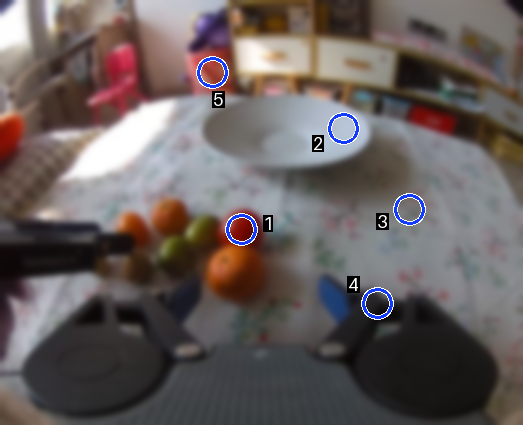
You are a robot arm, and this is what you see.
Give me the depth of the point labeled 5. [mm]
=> 1056
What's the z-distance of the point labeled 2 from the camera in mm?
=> 285
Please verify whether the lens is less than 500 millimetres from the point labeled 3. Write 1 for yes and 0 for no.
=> 1
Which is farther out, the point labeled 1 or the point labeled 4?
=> point labeled 1
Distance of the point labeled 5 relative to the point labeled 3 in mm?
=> 1189
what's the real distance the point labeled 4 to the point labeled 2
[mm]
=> 264
